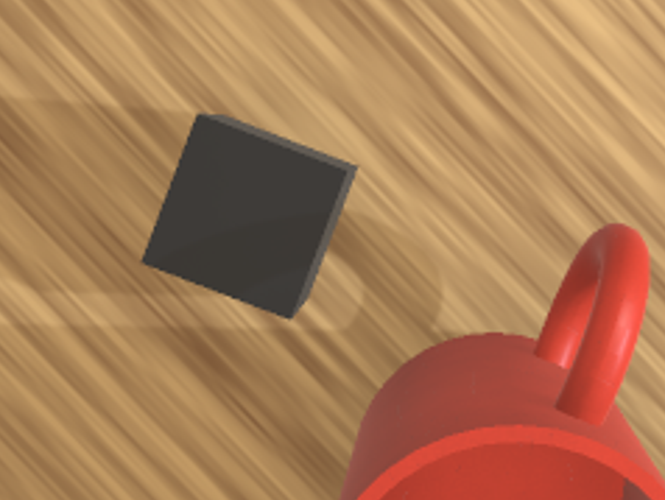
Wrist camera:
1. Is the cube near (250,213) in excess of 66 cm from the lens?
No
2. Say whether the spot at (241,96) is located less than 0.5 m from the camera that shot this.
Yes
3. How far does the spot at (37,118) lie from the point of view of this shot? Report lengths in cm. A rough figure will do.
33 cm
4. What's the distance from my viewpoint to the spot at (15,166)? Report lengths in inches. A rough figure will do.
13 in
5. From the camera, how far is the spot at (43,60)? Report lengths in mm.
324 mm
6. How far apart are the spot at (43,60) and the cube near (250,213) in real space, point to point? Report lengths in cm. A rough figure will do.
8 cm
